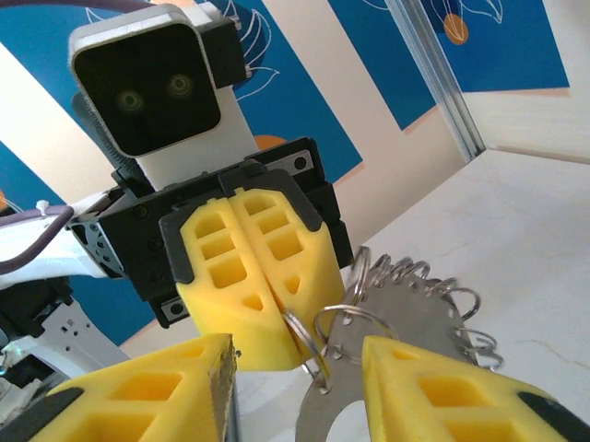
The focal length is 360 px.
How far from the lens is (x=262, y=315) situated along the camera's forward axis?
0.098 meters

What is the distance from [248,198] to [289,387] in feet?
1.738

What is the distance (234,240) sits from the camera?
120 mm

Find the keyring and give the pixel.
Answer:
(407, 313)

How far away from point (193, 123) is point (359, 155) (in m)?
0.690

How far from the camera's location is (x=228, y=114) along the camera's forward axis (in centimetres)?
15.5

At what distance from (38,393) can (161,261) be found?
4.627 ft

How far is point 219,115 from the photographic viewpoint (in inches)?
5.73

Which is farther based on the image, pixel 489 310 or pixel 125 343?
pixel 125 343

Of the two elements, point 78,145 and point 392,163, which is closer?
point 78,145

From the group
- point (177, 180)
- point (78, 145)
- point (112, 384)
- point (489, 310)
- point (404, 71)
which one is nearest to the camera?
point (112, 384)

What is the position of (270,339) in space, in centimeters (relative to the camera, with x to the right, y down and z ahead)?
(-0.6, 3.2, 9.6)

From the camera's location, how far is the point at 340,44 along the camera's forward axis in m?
0.724

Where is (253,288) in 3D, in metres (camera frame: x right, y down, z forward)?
(-0.012, 0.020, 0.105)

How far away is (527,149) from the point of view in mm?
706

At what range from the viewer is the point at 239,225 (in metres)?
0.126

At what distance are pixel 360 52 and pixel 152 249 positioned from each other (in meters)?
0.710

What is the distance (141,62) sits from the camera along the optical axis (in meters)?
0.121
